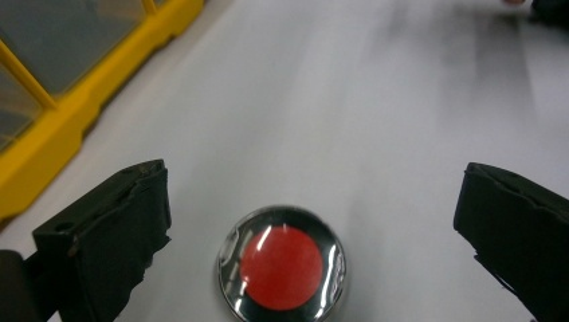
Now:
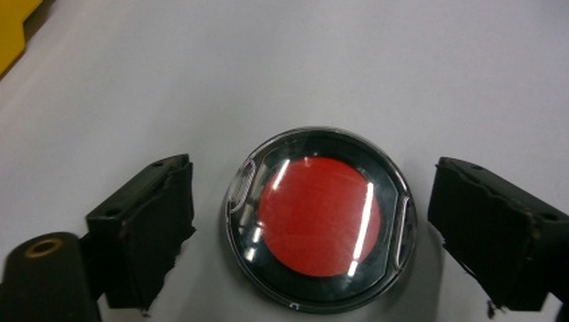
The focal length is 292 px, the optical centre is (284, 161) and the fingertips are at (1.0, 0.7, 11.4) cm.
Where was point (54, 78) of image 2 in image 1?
[99, 169]
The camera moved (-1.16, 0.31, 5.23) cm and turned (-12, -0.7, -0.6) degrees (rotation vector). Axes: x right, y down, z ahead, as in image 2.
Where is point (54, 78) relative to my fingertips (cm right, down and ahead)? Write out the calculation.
Same point in image 1: (99, 169)
Lens distortion: small
Corrected for the turn = (99, 169) rotated by (12, 0.7, 0.6) degrees = (101, 105)
Disparity in x = 101 - 54 = 47 px
Pixels from centre = 101 - 284 = -183 px
Depth = (focal length · move right - pixels from centre · move ahead) / disparity = (292 · (-1.16) - (-183) · 5.23) / 47 = (-338.72 - (-957.09)) / 47 = 618.37 / 47 = 13.2 cm
Right of the camera = (x - centre x) · depth / focal length = (54 - 284) · 13.2 / 292 = -10.4 cm
Down from the camera = (y - centre y) · depth / focal length = (78 - 161) · 13.2 / 292 = -3.8 cm
From the fingertips = (right, down, depth) - fingertips = (-10.4, -3.8, 13.2) - (1.0, 0.7, 11.4) = (-11.4, -4.5, 1.8) cm
If I closed now, would that point be between the fingertips? no
